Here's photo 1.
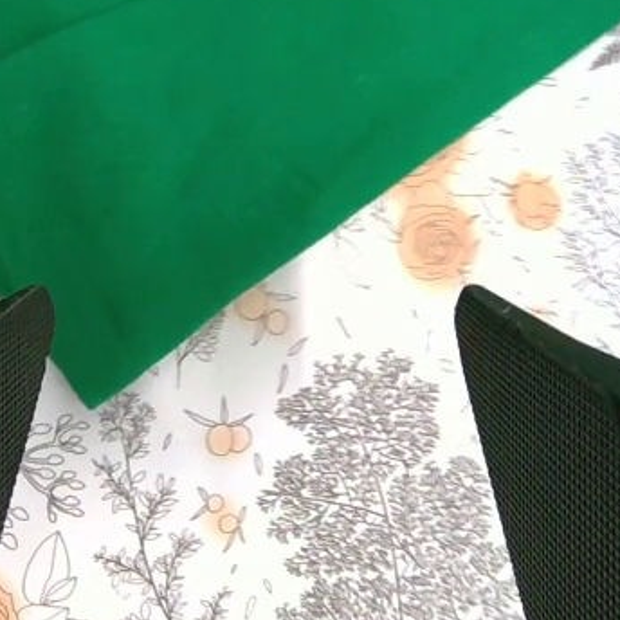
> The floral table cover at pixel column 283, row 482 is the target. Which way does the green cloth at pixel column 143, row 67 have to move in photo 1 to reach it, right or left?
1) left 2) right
2
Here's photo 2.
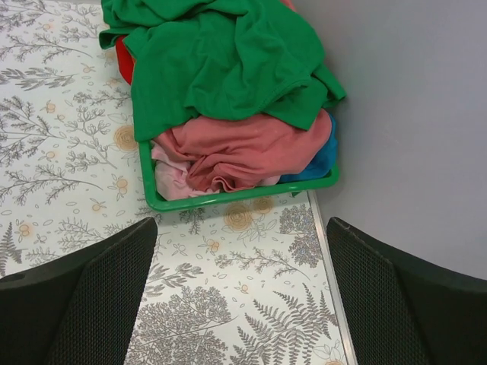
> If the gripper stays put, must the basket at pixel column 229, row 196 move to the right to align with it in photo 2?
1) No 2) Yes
2
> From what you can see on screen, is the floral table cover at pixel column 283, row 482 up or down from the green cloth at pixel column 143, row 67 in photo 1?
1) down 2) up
1
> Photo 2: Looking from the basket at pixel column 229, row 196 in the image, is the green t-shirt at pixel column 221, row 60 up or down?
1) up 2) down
1
